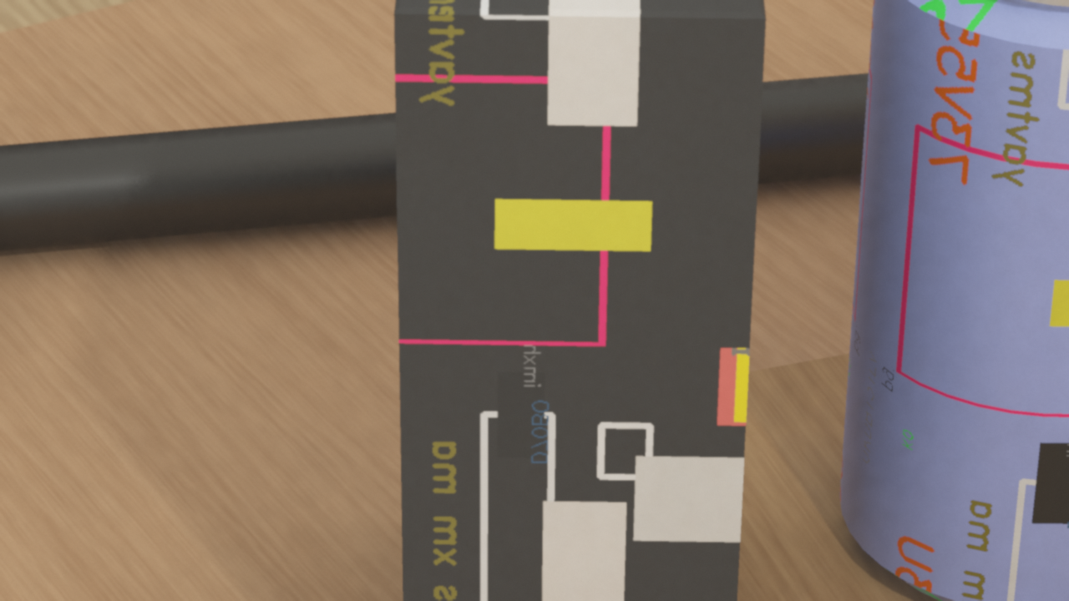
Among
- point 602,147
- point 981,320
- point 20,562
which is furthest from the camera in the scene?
point 20,562

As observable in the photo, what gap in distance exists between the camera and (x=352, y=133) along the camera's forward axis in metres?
0.776

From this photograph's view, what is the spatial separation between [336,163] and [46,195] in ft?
0.222

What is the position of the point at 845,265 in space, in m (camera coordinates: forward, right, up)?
(0.774, 0.073, 0.008)

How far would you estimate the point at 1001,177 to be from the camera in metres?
0.600

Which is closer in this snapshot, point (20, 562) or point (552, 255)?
point (552, 255)

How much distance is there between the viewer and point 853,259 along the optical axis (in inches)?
30.57

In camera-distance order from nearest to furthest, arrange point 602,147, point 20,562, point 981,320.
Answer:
point 602,147, point 981,320, point 20,562

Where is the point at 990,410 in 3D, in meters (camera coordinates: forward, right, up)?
(0.625, 0.087, -0.021)

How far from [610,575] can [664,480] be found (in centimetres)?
2.2

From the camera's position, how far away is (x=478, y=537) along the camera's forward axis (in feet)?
1.899

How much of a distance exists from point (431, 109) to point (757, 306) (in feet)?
0.771

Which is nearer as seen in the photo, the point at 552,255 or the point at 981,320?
the point at 552,255

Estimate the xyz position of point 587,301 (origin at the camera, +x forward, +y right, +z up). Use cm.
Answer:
(55.4, 0.9, 0.0)

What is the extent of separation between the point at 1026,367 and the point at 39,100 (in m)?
0.319

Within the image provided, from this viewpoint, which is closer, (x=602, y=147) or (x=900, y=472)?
(x=602, y=147)

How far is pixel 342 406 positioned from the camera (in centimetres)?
72.0

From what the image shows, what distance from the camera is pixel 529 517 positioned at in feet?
1.891

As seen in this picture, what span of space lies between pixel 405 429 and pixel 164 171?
0.705 feet

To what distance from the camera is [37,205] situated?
761 millimetres

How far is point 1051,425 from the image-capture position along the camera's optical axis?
62.4 cm

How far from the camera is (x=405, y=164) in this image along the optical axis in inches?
21.28

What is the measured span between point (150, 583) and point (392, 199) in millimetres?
146
